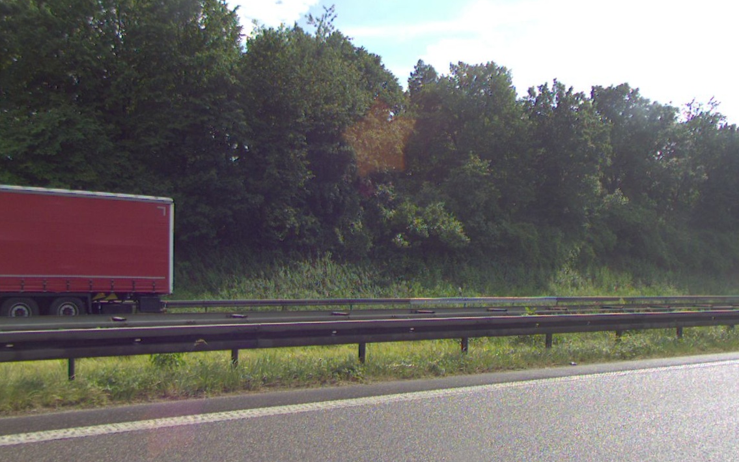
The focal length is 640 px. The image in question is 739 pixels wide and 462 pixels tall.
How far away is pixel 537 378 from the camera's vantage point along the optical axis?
341 inches

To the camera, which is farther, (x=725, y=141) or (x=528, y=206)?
(x=725, y=141)

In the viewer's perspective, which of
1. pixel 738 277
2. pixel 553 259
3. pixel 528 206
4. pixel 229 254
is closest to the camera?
pixel 229 254

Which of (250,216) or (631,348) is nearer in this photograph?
(631,348)

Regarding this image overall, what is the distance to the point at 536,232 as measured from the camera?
5317cm

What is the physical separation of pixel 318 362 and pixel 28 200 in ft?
44.1

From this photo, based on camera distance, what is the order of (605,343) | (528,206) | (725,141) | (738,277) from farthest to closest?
(725,141)
(738,277)
(528,206)
(605,343)

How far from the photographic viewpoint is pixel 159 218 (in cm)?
2003

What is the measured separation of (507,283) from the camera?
45.9 metres

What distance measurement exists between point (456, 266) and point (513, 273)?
18.5ft

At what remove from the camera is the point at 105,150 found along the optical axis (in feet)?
112

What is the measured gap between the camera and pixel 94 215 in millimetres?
18808

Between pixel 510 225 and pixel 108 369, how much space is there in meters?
44.8

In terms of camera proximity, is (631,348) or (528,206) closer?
(631,348)

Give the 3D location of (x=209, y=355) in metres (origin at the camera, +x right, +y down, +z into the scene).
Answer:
(-2.23, 1.67, 8.70)

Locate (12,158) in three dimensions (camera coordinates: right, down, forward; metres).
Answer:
(-17.60, -3.48, 30.18)

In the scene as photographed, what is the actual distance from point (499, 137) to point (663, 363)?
1765 inches

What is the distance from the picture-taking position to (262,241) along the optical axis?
39.3 metres

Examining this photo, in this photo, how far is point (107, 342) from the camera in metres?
6.78

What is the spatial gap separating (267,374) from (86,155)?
28.9 m

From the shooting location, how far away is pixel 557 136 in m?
54.6

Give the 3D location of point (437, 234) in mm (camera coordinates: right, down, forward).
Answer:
(4639, 270, 45790)

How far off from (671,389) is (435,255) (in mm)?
38008
